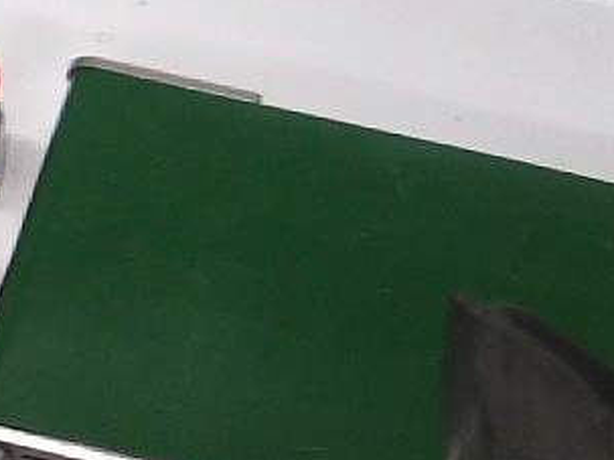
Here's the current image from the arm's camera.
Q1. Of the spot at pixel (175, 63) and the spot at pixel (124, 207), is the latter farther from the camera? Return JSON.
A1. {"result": false}

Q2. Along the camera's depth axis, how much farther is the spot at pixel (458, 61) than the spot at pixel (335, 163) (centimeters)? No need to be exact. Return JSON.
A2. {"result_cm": 12}

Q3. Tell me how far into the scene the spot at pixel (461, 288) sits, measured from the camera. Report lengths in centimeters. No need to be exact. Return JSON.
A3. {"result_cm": 38}

